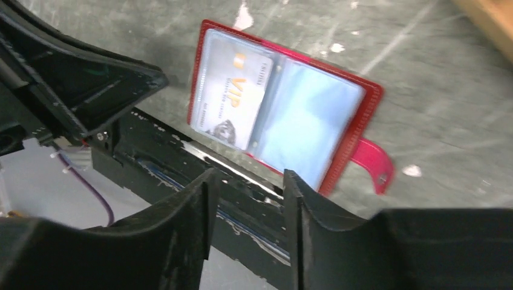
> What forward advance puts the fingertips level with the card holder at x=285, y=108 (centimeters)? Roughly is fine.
approximately 8 centimeters
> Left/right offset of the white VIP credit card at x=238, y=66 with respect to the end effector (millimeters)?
14 millimeters to the left
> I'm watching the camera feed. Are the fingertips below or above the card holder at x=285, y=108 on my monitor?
below
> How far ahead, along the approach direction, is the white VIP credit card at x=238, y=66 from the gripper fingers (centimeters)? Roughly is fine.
approximately 10 centimeters
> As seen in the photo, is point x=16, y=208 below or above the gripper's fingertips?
below
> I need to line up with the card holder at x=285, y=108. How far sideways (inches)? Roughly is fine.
1 inch to the right
